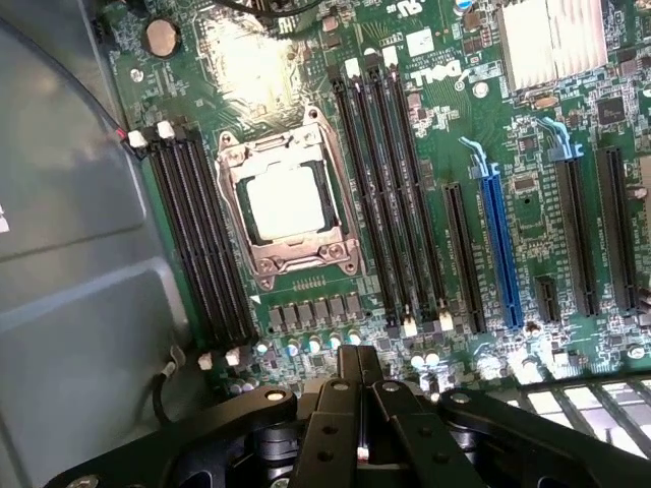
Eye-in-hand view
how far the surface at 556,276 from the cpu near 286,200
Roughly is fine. Around 163 millimeters.
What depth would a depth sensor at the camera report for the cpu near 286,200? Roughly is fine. Around 240 millimeters.
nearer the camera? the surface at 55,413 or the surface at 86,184 The surface at 55,413.
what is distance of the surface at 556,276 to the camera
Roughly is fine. Around 229 millimeters.
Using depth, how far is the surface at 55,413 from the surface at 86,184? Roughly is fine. Around 117 millimeters.
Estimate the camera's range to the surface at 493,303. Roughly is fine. Around 239 millimeters.
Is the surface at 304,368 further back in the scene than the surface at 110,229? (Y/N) Y.
